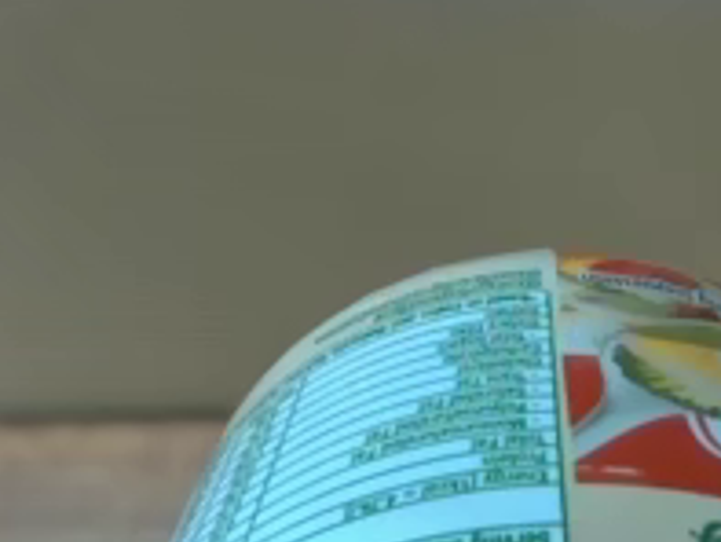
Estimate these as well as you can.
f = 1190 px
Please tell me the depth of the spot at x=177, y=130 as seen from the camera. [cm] approx. 23.4 centimetres
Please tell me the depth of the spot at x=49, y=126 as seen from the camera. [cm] approx. 24.2 centimetres
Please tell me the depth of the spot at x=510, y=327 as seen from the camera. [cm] approx. 8.8 centimetres
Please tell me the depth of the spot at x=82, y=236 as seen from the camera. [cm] approx. 27.8 centimetres
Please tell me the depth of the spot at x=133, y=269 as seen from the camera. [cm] approx. 28.8 centimetres
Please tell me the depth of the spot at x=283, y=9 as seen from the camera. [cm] approx. 19.8 centimetres
